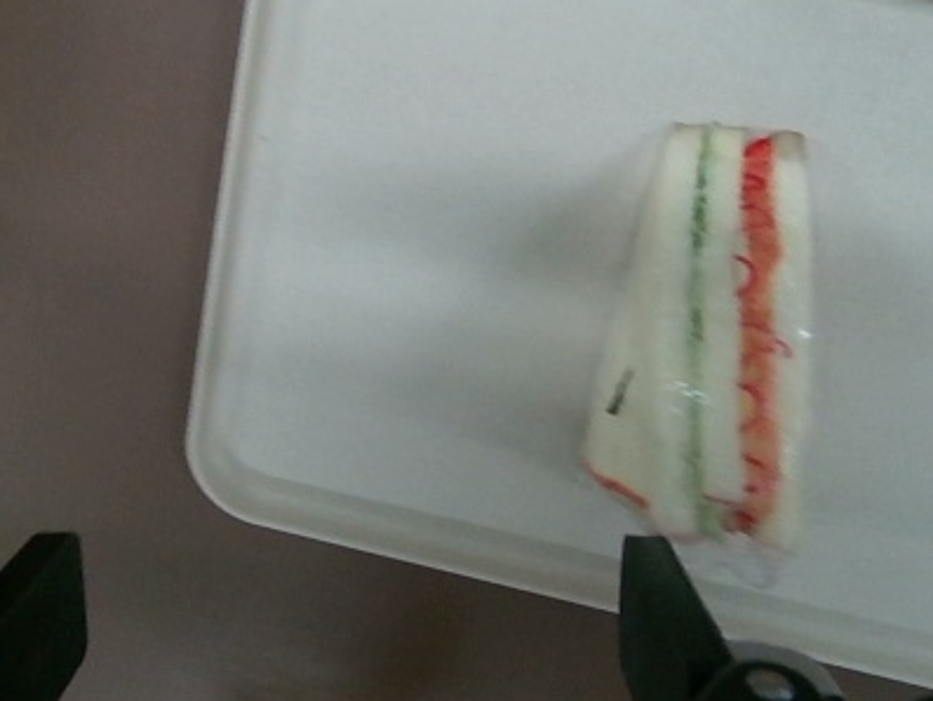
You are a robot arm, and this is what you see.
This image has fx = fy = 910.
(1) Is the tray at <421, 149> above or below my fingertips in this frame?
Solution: The tray at <421, 149> appears above the fingertips in the frame.
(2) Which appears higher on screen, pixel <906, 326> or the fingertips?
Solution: Pixel <906, 326> is higher in the shot.
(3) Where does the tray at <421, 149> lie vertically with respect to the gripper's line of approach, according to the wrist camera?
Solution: I'd say 61 mm up.
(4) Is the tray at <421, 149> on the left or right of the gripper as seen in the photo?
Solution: Going by the photo, right.
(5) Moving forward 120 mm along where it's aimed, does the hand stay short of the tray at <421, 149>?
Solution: Yes
